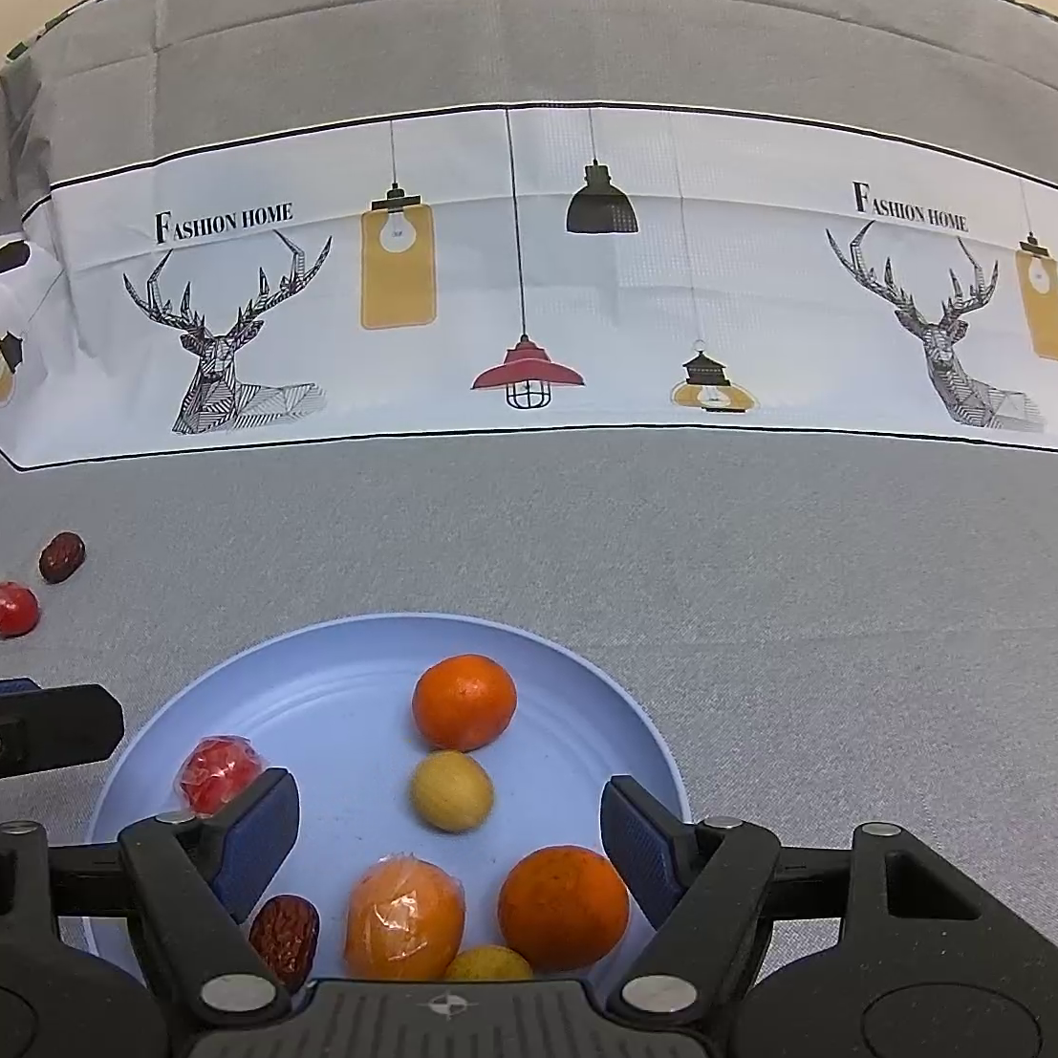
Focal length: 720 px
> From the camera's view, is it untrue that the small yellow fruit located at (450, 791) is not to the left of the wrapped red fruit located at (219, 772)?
no
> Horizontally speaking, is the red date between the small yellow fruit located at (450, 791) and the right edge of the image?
no
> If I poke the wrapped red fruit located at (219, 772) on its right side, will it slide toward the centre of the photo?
no
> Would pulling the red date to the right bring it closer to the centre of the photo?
yes
